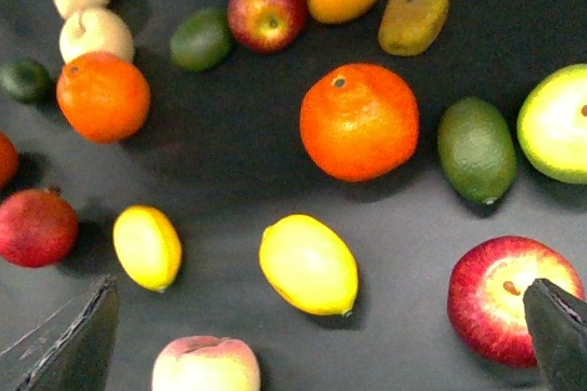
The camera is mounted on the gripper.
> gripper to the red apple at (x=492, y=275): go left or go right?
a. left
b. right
b
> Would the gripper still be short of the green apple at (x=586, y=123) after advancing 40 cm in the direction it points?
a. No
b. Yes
a
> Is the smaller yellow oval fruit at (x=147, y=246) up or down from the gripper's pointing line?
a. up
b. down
b
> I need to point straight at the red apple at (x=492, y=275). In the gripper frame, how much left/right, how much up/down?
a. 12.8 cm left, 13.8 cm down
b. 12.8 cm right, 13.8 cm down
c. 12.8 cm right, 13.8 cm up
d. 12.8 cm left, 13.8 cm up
b
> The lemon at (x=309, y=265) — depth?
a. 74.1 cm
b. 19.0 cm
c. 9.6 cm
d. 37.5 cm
d
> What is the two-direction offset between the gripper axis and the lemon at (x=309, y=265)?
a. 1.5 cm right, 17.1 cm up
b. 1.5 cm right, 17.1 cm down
b
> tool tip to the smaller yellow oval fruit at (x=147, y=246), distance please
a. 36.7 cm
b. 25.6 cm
a
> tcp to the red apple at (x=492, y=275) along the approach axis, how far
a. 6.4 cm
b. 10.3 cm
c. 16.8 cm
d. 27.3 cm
c
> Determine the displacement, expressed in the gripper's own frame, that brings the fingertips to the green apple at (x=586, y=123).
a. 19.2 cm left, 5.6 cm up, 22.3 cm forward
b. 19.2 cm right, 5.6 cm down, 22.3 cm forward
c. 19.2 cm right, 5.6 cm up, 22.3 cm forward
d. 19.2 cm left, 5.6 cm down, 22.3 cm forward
b
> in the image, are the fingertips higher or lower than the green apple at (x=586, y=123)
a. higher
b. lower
b
